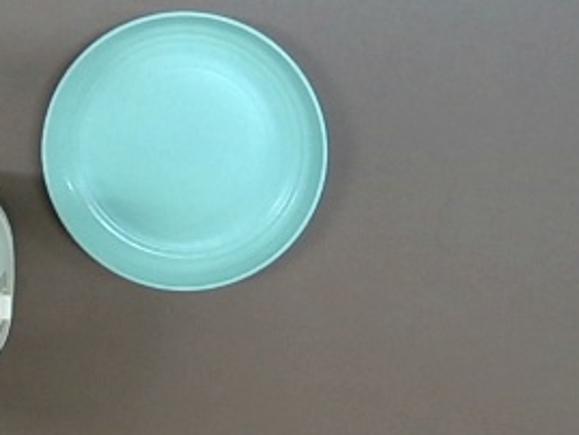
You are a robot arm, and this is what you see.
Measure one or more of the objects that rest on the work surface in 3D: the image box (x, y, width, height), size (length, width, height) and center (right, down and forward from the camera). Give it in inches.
1. turquoise plate: [43, 13, 284, 278]; [7.7, 7.6, 0.7]; [-2.9, -1.8, 23.3] in

